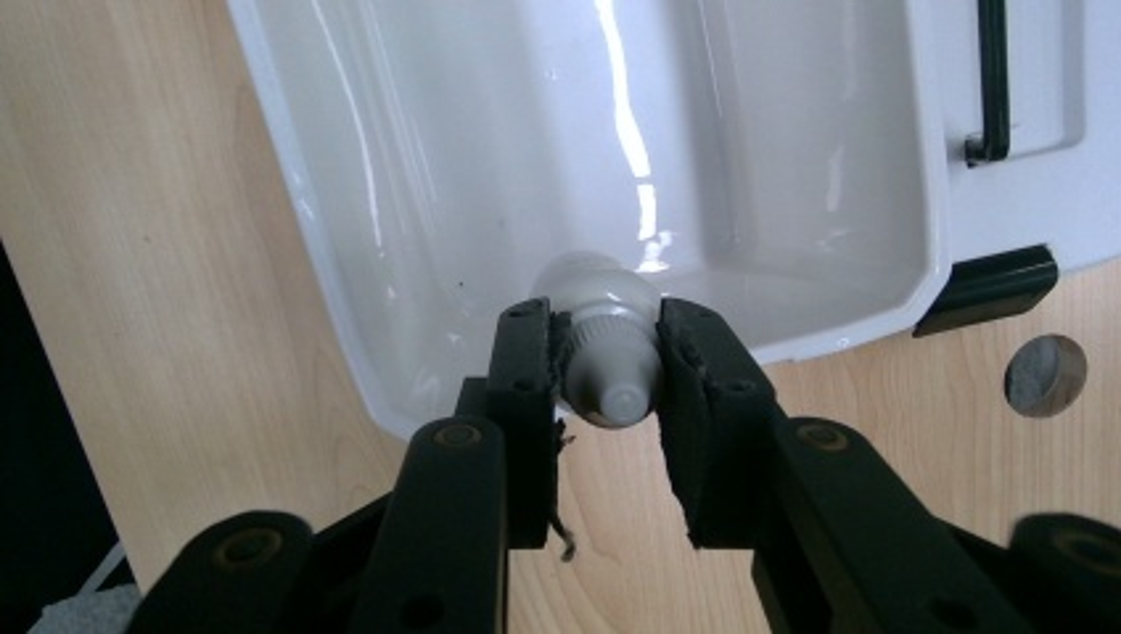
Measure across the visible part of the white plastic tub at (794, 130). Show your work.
Real size ≈ 18.1 cm
Edges: (300, 217), (945, 217)
Size in pixels = 945 - 300 = 645 px
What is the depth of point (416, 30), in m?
0.262
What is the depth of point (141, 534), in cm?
29.7
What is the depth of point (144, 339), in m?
0.279
